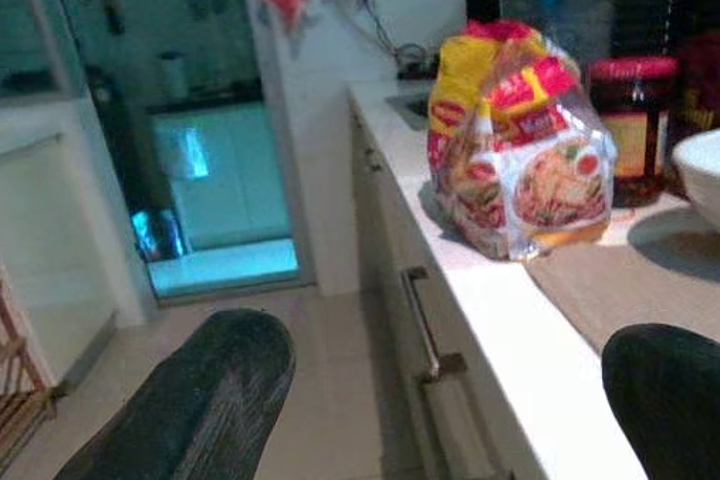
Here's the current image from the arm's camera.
Is the width of the noodle packet larger than 6 centimeters? Answer in JSON.
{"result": true}
Considering the location of the noodle packet at pixel <521, 149>, what displacement along the camera's left/right, up/down and forward/back would the red-lidded jar at pixel <632, 88> need to reach it? [centimetres] Count right and down and forward as positive. Answer in JSON.
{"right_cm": -9.3, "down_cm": 5.9, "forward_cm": -5.6}
